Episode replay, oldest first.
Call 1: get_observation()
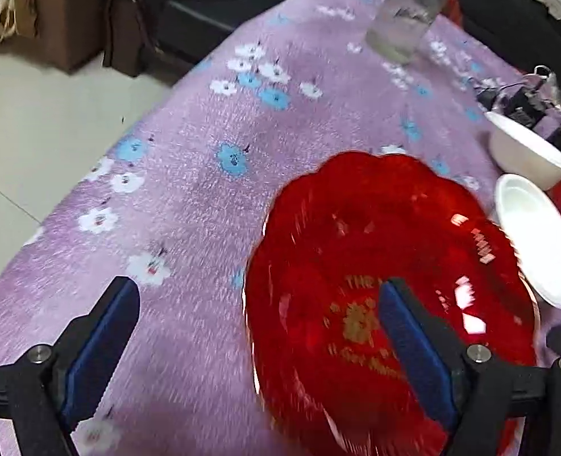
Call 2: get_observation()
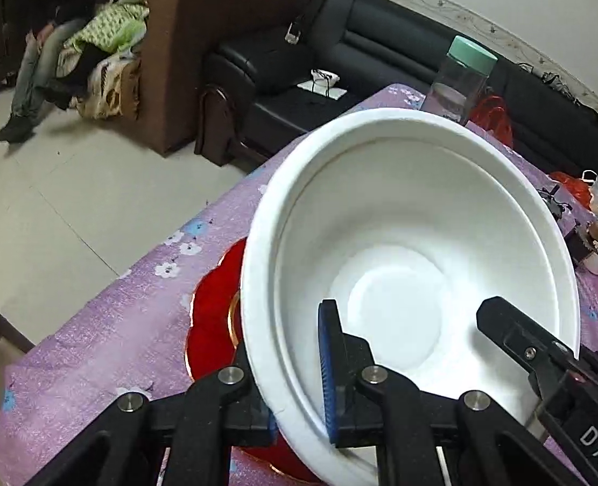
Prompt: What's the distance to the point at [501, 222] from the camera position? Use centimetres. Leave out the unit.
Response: 14.3

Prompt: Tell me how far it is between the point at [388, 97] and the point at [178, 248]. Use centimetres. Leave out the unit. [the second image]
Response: 53.0

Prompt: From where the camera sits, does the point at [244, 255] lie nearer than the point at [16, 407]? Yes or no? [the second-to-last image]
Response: no

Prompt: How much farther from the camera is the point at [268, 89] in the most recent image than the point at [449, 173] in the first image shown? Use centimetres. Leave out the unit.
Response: 89.5

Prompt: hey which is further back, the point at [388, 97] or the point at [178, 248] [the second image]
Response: point at [388, 97]

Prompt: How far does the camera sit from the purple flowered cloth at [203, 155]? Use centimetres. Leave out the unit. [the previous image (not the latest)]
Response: 21.5

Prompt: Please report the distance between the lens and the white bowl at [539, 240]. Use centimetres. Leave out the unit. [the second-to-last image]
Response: 28.1

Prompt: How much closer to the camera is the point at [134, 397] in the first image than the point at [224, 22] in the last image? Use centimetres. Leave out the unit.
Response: 96.3

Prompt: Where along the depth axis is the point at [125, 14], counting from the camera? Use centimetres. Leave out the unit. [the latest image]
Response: 120.0

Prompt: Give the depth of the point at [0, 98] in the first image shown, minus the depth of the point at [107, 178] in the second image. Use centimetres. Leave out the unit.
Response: -31.0

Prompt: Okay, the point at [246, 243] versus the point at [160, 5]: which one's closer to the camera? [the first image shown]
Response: point at [246, 243]

